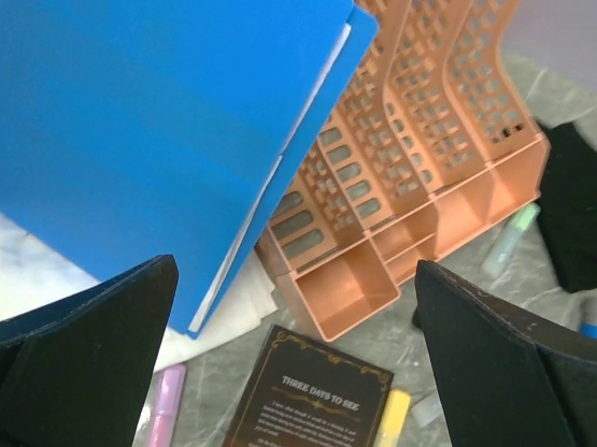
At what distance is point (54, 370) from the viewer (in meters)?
0.08

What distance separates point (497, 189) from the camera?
52.4cm

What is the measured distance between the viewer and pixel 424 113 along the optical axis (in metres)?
0.49

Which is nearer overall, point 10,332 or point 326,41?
point 10,332

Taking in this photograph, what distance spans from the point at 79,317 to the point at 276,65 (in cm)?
16.8

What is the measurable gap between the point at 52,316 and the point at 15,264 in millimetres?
337

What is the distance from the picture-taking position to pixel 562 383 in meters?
0.06

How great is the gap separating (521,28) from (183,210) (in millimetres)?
518

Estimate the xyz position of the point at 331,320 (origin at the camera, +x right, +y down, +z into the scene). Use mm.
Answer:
(34, 99, 429)

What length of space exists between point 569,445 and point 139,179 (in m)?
0.29

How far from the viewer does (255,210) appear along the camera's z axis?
28.8cm

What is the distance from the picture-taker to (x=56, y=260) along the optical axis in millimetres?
385

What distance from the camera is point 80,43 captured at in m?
0.26

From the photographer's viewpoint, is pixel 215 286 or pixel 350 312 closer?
pixel 215 286

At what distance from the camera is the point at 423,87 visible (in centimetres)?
46.8

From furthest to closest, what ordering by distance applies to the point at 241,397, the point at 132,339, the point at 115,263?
the point at 241,397 → the point at 115,263 → the point at 132,339

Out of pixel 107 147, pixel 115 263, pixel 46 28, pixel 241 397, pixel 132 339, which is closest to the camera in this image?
pixel 132 339

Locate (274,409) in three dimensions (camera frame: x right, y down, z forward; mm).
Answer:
(-23, 184, 417)

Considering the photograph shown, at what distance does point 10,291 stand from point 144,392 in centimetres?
30.7

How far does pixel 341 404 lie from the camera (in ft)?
1.42

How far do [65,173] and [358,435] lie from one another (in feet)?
1.21

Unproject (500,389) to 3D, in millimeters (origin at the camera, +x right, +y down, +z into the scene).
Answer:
(40, 33, 82)

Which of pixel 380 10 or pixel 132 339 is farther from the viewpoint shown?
pixel 380 10
